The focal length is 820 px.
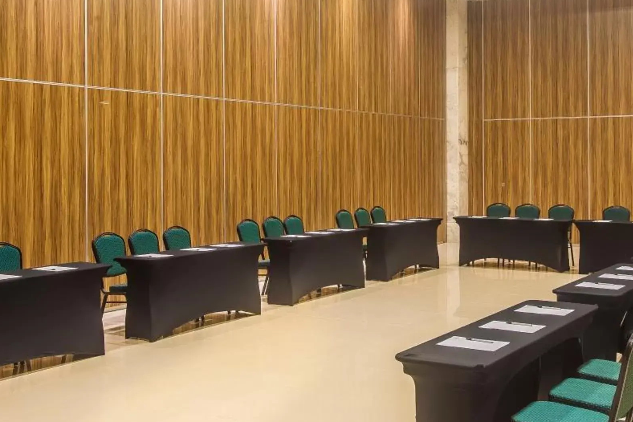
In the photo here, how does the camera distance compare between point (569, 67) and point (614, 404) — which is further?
point (569, 67)

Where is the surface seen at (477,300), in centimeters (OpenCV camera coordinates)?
(183, 101, 934)

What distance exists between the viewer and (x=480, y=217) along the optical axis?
12254mm

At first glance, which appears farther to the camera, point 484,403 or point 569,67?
point 569,67

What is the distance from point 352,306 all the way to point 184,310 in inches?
84.4

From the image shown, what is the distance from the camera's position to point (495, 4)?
52.4ft

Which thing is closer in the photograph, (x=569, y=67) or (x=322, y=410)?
(x=322, y=410)

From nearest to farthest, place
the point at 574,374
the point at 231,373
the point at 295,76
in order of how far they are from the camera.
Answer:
the point at 574,374
the point at 231,373
the point at 295,76

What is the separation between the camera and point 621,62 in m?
14.5

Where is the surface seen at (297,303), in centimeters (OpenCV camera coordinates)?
(-20, 103, 941)

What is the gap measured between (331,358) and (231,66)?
521cm

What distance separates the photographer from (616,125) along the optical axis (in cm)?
1463

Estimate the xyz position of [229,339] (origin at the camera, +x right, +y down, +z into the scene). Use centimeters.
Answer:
(-77, 114, 756)

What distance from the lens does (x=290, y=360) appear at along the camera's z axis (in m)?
6.72

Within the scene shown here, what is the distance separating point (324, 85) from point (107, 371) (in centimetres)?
706

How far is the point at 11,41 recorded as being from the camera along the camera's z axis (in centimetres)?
810

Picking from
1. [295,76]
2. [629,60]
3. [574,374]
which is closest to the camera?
[574,374]

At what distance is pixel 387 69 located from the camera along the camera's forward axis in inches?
558

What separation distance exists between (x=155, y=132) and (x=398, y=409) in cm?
541

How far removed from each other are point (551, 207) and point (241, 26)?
591cm

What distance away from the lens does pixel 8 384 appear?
20.4 ft

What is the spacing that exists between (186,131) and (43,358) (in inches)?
151

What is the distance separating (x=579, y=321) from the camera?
4.53 metres
